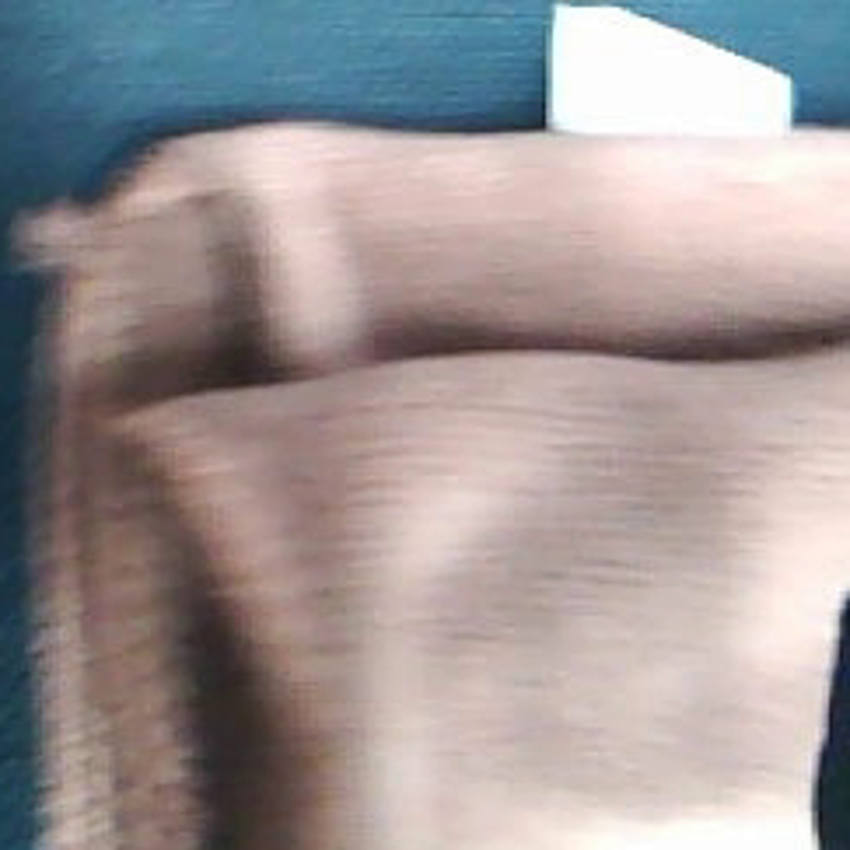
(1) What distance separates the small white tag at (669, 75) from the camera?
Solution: 19.1 cm
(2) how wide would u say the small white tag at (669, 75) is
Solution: 1.2 cm
